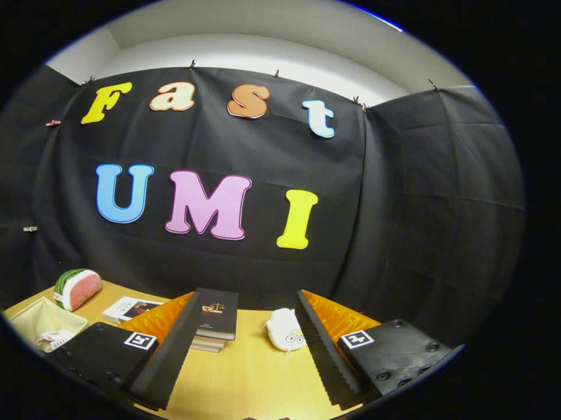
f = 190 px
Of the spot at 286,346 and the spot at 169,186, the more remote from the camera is the spot at 169,186.
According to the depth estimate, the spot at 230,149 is 81 centimetres from the camera.
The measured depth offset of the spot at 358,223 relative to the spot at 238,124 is 19 centimetres.
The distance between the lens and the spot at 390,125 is 96 centimetres.
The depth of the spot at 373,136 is 106 centimetres.
